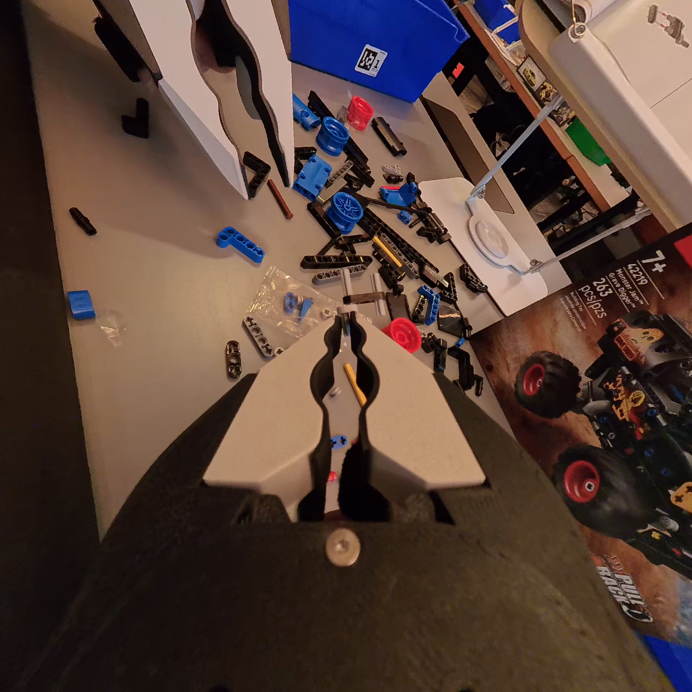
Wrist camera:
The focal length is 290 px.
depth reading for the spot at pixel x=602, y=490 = 23cm
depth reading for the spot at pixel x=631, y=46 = 25cm
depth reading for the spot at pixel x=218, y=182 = 23cm
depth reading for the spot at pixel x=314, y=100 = 33cm
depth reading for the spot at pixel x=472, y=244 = 39cm
